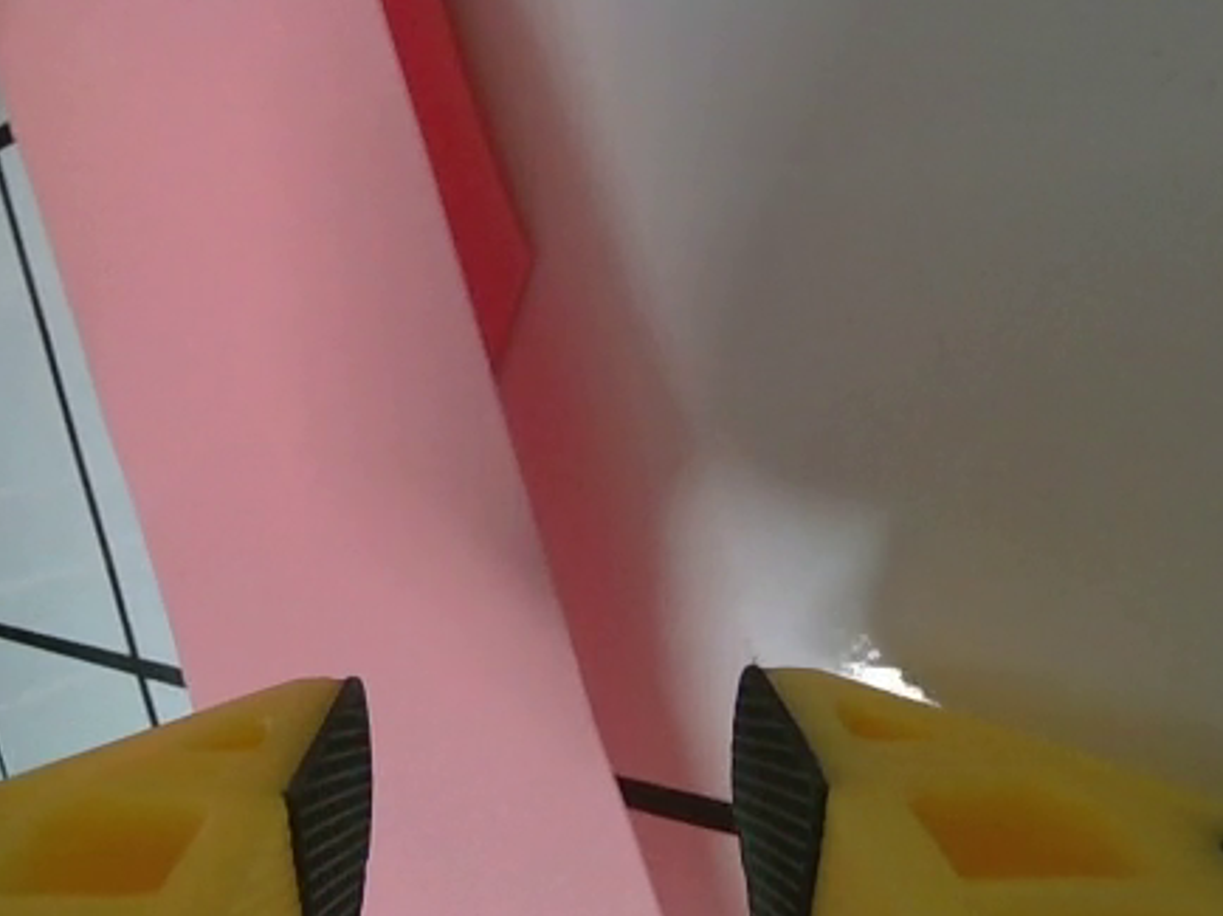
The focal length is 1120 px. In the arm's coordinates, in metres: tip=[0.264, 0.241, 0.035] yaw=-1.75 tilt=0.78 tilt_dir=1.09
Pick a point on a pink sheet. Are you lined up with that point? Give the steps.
Pink sheet: at (195, 60)
Going straight down, the gripper lands at: (717, 622)
Gap right in the image ≈ -0.080 m
Gap up in the image ≈ 0.055 m
Image right, in the arm's axes = (cos(yaw), sin(yaw)) = (cos(-1.75), sin(-1.75)) = (-0.178, -0.984)
Image up, in the arm's axes = (-sin(yaw), cos(yaw)) = (0.984, -0.178)
Move = gap right * image right + gap up * image up = -0.080 * (-0.178, -0.984) + 0.055 * (0.984, -0.178) = (0.068, 0.069) m
Target = tip + move = (0.264, 0.241) + (0.068, 0.069) = (0.332, 0.310) m
Distance to move = sqrt(0.068^2 + 0.069^2) = 0.097 m
Lined up (within 0.02 m)? 0.097 >= 0.02, so no
